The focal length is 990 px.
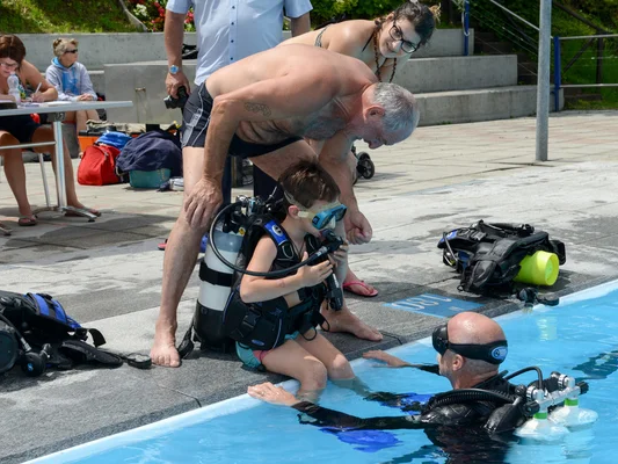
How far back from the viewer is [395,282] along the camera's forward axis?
5950 mm

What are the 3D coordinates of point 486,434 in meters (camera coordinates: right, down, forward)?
(0.67, 0.76, 3.71)

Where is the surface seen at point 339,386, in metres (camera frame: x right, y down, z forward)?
(0.13, 0.69, 4.39)

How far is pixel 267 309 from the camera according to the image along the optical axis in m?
4.24

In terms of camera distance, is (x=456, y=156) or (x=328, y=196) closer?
(x=328, y=196)

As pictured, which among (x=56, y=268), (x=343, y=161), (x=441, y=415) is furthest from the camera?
(x=56, y=268)

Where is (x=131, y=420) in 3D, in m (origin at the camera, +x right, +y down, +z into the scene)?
(-0.69, 0.73, 3.80)

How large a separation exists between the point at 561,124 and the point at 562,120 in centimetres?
112

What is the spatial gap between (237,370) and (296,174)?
3.05ft

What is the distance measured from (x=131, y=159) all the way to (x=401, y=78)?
9047 millimetres

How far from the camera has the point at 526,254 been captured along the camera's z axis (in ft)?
18.9

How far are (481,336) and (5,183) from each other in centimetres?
847

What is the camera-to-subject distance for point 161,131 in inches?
422

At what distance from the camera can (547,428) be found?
3799 mm

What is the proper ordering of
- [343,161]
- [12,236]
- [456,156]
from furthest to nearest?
[456,156], [12,236], [343,161]

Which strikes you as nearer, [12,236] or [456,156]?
[12,236]

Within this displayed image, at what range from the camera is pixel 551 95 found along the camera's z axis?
20.9 m

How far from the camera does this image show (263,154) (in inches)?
188

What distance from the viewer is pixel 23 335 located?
4.41 meters

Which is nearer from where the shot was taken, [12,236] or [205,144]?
[205,144]

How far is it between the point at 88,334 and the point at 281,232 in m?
1.23

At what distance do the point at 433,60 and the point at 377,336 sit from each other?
15092 millimetres

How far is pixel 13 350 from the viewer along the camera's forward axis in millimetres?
4038
